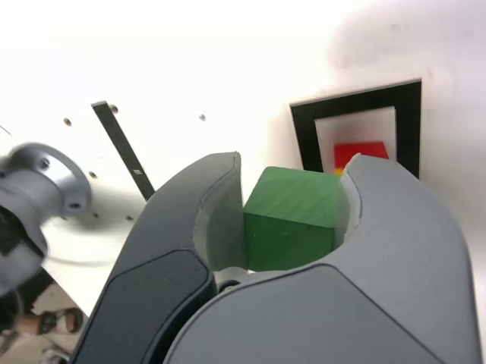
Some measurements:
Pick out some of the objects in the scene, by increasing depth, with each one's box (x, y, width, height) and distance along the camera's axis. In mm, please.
1. black square frame: [291, 80, 130, 98]; 224 mm
2. red block: [334, 142, 55, 27]; 248 mm
3. black strip: [91, 101, 64, 100]; 293 mm

